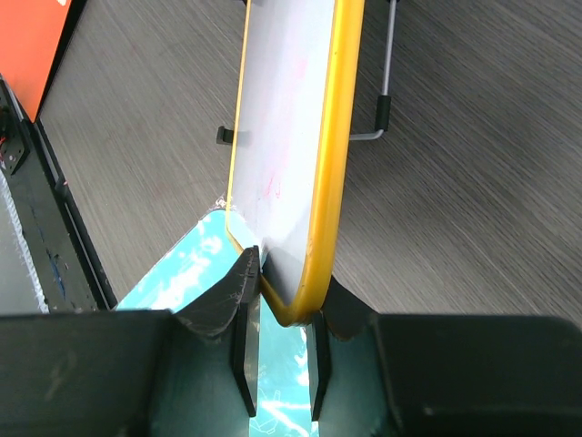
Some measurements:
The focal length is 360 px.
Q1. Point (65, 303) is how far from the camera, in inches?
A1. Maybe 20.6 in.

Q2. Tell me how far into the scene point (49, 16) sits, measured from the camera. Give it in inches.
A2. I'd say 22.1 in.

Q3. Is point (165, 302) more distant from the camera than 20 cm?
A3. yep

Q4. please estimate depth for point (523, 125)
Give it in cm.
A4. Estimated at 24.5 cm.

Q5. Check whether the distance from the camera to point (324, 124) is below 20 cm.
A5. yep

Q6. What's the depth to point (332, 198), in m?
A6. 0.085 m, roughly.

